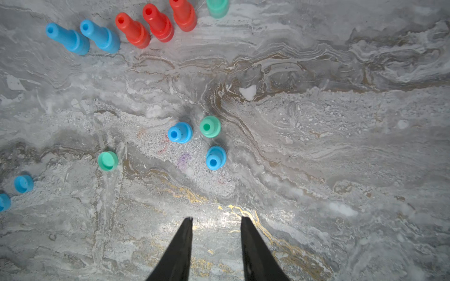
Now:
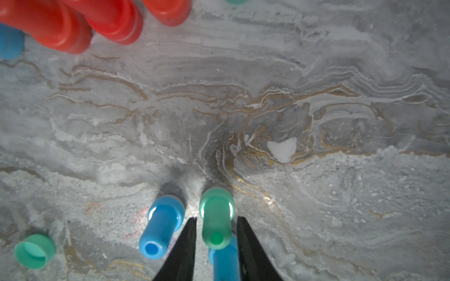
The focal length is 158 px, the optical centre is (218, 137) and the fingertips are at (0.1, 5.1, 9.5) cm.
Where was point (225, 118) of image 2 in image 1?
[215, 75]
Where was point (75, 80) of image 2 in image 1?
[140, 61]
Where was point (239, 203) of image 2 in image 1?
[225, 128]
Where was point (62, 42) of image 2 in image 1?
[139, 41]
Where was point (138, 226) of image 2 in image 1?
[165, 145]
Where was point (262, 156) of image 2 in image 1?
[237, 97]
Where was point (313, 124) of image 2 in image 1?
[264, 76]
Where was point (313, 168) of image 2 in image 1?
[268, 103]
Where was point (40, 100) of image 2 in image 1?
[122, 72]
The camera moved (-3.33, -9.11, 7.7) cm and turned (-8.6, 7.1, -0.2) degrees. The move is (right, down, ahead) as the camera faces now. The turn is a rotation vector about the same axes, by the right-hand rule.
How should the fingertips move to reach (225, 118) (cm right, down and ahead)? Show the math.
Match in image 1: (215, 75)
Lens distortion: small, but non-square pixels can throw off triangulation
Estimated depth ≈ 11.2 cm
Right of the camera = (x - centre x) · depth / focal length = (225 - 218) · 11.2 / 158 = 0.5 cm
Down from the camera = (y - centre y) · depth / focal length = (118 - 137) · 11.2 / 158 = -1.3 cm
From the fingertips = (right, down, depth) - fingertips = (0.5, -1.3, 11.2) - (0.1, 5.1, 9.5) = (0.4, -6.4, 1.7) cm
Between the fingers? no
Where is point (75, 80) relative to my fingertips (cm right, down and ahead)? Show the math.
Match in image 1: (140, 61)
Lens distortion: small, but non-square pixels can throw off triangulation
Estimated depth ≈ 10.7 cm
Right of the camera ≈ -9.7 cm
Down from the camera ≈ -3.6 cm
From the fingertips = (right, down, depth) - fingertips = (-9.7, -3.6, 10.7) - (0.1, 5.1, 9.5) = (-9.8, -8.7, 1.2) cm
Between the fingers? no
